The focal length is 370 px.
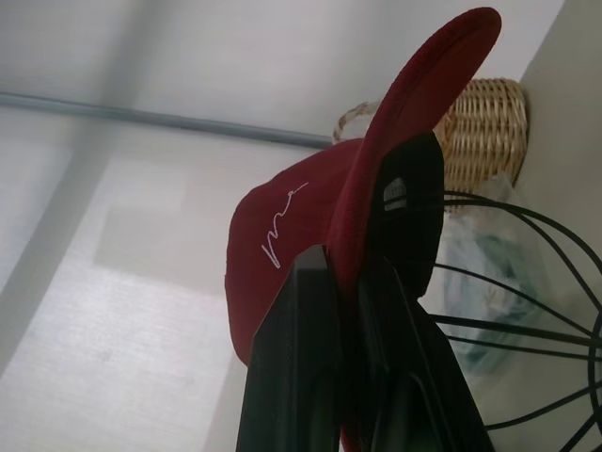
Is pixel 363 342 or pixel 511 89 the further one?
pixel 511 89

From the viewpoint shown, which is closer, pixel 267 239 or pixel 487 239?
pixel 267 239

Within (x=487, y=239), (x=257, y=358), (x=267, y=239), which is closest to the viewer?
(x=257, y=358)

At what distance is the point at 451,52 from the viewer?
0.080 meters

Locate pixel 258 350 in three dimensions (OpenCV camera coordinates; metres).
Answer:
(-0.008, 0.022, 0.065)

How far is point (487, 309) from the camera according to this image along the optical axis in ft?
1.166

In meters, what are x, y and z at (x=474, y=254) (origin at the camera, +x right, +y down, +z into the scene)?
(0.185, 0.029, 0.394)

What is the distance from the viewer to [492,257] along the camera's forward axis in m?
0.368

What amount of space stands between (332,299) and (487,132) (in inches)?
18.01

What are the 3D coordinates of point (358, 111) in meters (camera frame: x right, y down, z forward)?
(0.082, -0.165, 0.529)

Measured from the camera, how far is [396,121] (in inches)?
3.28

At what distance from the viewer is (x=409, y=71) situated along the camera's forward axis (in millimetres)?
79

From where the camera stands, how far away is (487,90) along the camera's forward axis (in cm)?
46.6

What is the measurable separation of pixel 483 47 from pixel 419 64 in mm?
20

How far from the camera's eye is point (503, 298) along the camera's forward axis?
335 mm

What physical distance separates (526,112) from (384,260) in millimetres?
478

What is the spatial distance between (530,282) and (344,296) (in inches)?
12.95

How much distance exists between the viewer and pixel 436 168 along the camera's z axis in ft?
0.464

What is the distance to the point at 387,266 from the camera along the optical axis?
7.7 centimetres

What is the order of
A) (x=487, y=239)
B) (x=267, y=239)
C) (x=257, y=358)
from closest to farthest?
(x=257, y=358), (x=267, y=239), (x=487, y=239)

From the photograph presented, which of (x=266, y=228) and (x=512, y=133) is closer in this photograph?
(x=266, y=228)

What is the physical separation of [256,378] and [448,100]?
89mm
